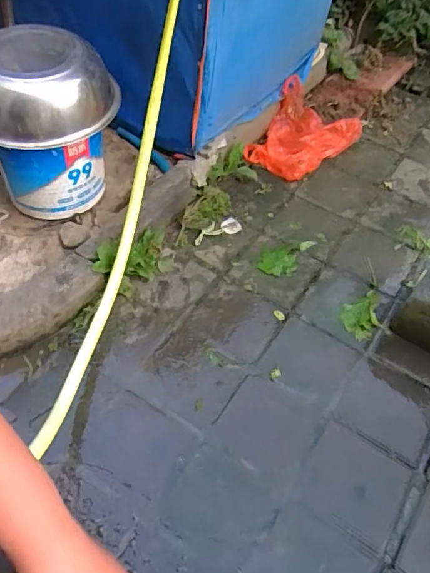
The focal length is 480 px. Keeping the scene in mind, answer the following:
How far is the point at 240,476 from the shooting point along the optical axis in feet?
2.98

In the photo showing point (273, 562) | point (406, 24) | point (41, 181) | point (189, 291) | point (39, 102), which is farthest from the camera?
point (406, 24)

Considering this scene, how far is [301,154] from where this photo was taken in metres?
1.42

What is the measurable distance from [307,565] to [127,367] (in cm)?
49.2

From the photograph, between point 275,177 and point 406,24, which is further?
point 406,24

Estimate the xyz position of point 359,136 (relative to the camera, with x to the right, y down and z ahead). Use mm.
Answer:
(441, -463, 1510)

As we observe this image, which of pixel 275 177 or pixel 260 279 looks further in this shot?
pixel 275 177

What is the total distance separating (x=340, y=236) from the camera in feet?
4.23

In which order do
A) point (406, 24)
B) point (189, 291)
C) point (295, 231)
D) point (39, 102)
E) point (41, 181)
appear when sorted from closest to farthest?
point (39, 102) < point (41, 181) < point (189, 291) < point (295, 231) < point (406, 24)

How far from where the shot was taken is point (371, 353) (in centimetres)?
109.1

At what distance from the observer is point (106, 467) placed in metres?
0.88

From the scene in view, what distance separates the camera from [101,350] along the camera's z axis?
3.325 feet

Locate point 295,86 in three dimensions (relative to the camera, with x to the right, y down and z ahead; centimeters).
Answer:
(24.8, -62.7, 152.2)

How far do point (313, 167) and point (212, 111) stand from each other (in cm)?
37.8

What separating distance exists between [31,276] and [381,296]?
0.83m

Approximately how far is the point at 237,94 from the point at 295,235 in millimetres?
420

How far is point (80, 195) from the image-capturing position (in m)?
1.10

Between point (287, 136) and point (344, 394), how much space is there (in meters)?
0.85

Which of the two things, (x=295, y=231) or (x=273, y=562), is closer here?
(x=273, y=562)

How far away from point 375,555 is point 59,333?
735 millimetres

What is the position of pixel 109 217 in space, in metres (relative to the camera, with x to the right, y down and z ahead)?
(-0.258, -0.168, 1.138)

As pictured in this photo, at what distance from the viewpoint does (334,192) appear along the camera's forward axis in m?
1.39

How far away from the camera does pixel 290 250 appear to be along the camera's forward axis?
1233 mm
